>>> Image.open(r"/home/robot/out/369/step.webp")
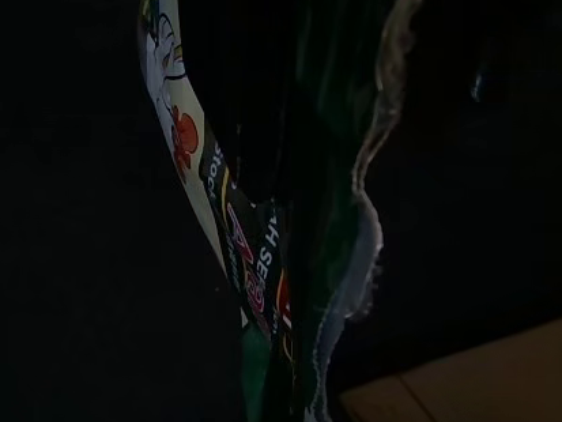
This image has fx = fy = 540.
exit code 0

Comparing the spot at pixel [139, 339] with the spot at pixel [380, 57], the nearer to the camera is the spot at pixel [380, 57].
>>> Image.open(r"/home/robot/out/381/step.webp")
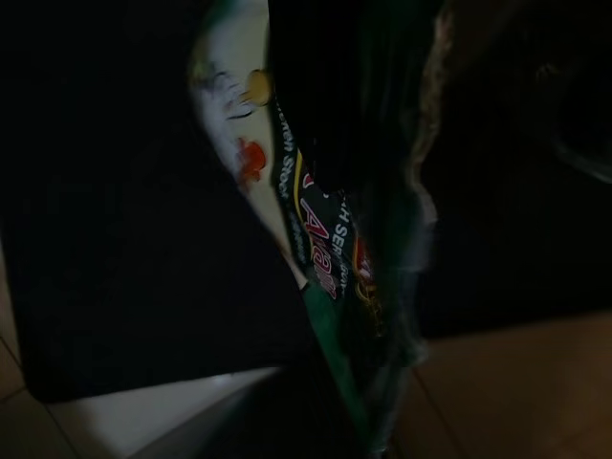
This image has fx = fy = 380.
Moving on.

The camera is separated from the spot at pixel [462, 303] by 65cm.
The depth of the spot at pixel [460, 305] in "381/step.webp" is 65cm.
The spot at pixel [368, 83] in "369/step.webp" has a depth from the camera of 8cm.
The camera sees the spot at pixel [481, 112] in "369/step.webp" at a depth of 70cm.
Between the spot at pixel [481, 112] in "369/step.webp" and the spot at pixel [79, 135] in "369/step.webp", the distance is 49cm.
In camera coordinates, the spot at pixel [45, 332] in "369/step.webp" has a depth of 64cm.
